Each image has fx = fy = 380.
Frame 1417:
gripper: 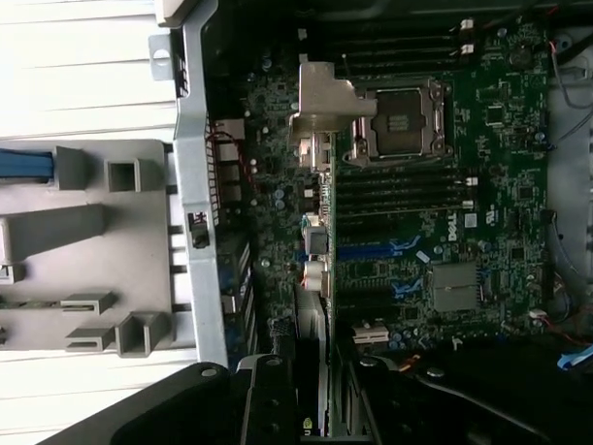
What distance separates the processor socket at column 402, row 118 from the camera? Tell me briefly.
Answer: It's 34.7cm away.
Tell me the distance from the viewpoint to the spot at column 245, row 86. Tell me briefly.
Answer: It's about 34.2cm away.
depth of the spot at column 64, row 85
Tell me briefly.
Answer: Roughly 35.4cm.
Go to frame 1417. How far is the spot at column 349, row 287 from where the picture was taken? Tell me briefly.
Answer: Maybe 36.7cm.
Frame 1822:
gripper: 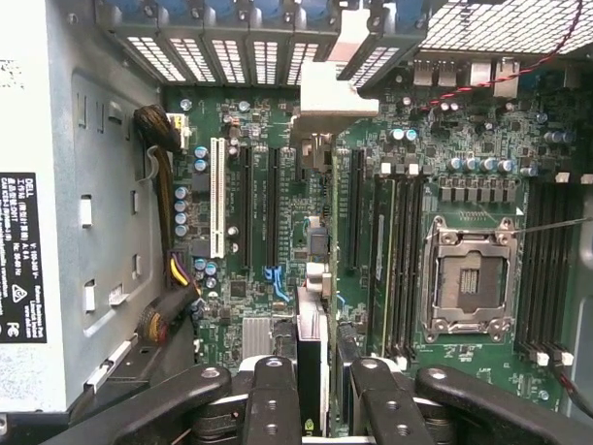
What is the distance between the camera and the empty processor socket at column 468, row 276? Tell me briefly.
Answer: Around 30.2cm.
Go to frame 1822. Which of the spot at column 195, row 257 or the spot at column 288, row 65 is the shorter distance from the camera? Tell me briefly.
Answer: The spot at column 288, row 65 is in front.
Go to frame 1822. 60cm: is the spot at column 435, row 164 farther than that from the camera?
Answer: no
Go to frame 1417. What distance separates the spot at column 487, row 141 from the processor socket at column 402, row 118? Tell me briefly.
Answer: Around 8.5cm, point to point.
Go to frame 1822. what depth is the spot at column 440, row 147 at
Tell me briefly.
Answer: Roughly 29.2cm from the viewpoint.
